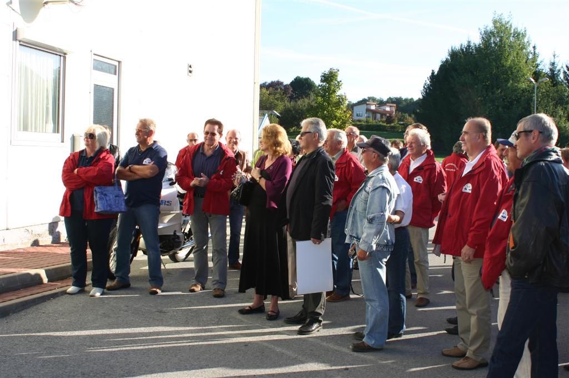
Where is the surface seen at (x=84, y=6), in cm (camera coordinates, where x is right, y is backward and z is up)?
(-361, -1029, 329)

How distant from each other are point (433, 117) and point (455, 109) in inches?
105

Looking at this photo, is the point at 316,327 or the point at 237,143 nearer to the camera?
the point at 316,327

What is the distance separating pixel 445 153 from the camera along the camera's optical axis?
62719 millimetres

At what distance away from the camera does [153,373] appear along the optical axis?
449 centimetres

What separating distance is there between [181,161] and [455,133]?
56872mm

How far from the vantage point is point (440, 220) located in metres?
5.31

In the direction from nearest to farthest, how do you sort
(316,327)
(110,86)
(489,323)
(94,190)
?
(489,323), (316,327), (94,190), (110,86)

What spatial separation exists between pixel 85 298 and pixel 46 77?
15.3 feet

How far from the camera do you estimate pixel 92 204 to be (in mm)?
6785

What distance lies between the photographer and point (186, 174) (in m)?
7.21

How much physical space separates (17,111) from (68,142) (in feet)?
4.22

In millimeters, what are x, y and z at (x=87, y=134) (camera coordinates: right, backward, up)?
(-2350, -6797, 653)

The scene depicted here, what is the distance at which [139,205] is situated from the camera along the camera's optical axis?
7.16 m

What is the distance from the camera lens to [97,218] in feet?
22.4

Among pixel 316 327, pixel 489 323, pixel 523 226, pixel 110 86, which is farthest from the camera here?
pixel 110 86

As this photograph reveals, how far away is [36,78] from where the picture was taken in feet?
31.1

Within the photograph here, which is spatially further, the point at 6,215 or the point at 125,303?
the point at 6,215

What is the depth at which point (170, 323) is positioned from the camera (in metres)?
5.88

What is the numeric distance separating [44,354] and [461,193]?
12.6ft

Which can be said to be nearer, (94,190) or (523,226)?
(523,226)

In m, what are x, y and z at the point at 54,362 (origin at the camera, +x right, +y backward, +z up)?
(-1.89, -4.68, -1.42)

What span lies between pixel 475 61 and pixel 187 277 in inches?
2381
